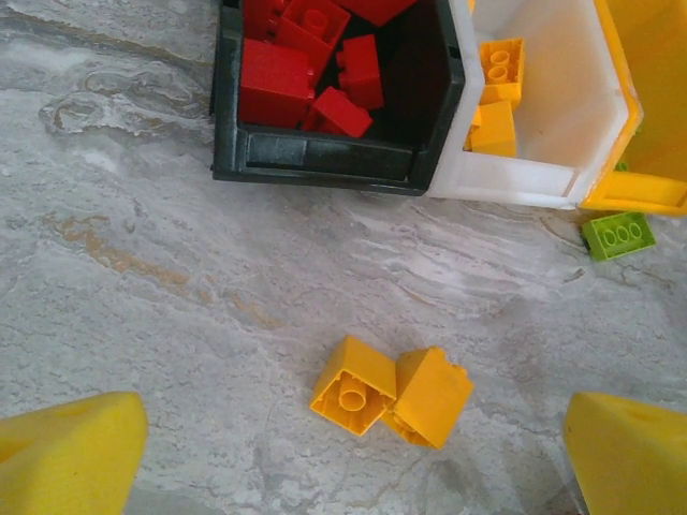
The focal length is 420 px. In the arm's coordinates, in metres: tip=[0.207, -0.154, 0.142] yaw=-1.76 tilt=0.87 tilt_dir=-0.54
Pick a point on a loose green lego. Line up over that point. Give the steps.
Loose green lego: pixel (616, 234)
Spot straight below the gripper: (256, 413)
Gap right in the image ≈ 0.264 m
Gap up in the image ≈ 0.128 m
Image right, in the arm's axes = (cos(yaw), sin(yaw)) = (cos(-1.76), sin(-1.76)) = (-0.188, -0.982)
Image up, in the arm's axes = (-sin(yaw), cos(yaw)) = (0.982, -0.188)
Move = gap right × image right + gap up × image up = 0.264 × (-0.188, -0.982) + 0.128 × (0.982, -0.188) = (0.076, -0.283) m
Goal = tip + move = (0.207, -0.154) + (0.076, -0.283) = (0.283, -0.437) m
Distance to move = √(0.076² + (-0.283)²) = 0.293 m
Lined up before the move (within 0.02 m)? 0.293 ≥ 0.02, so no
